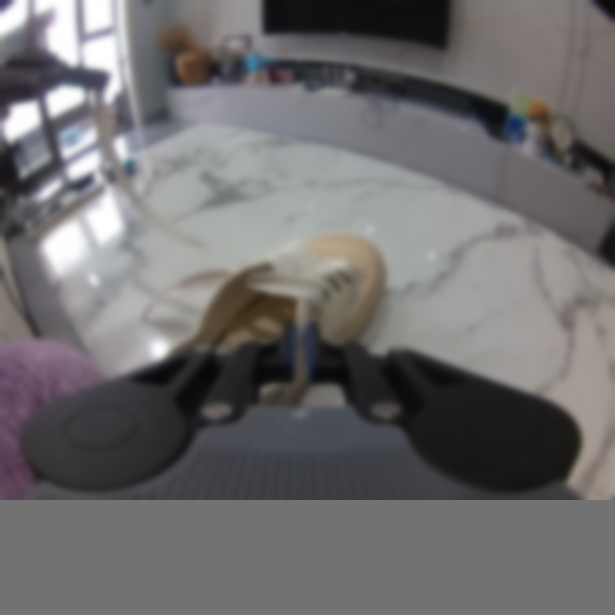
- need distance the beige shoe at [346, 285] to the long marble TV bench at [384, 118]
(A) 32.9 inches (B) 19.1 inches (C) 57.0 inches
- (C)
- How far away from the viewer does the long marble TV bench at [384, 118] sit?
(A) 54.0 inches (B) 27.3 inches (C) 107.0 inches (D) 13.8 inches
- (A)
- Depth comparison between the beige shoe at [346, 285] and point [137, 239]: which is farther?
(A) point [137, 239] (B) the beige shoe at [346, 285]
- (A)
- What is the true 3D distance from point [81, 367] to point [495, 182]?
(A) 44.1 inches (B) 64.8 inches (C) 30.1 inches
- (B)
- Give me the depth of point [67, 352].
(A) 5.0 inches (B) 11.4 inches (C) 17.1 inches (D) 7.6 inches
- (A)
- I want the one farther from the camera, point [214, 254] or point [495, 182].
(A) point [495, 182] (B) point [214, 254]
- (A)
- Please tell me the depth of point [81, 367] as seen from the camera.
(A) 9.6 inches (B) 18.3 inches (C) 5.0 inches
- (C)
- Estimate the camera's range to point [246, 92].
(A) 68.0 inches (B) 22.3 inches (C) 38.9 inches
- (A)
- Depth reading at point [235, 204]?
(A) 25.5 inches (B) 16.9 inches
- (B)
